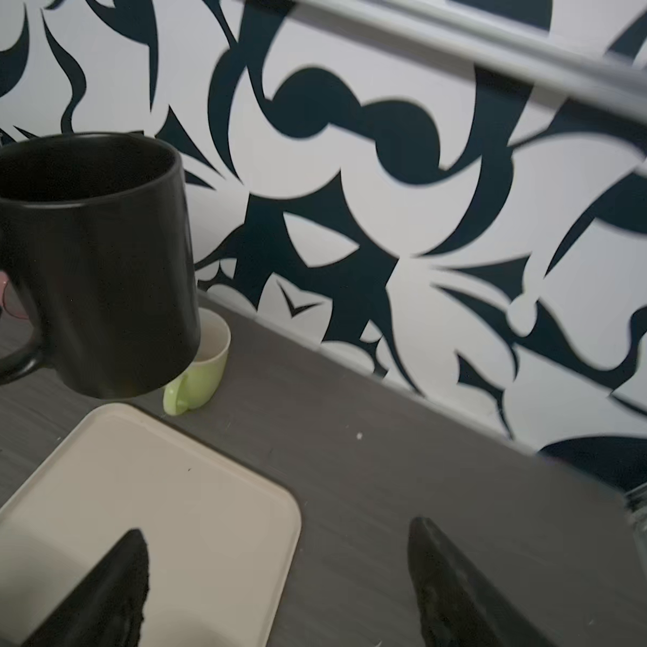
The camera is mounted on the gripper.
### If a photographer sorted just the black mug and the light green cup into near and far layers, would the black mug go in the background or the foreground?
the foreground

### For the black mug and the light green cup to be equally far from the camera by moving only the black mug, should the black mug go away from the camera or toward the camera?
away from the camera

### Which side of the frame should the arm head for if it wants to touch the light green cup: left or right?
left

### Is there more horizontal room between the light green cup and the right edge of the photo than between it and the left edge?
yes

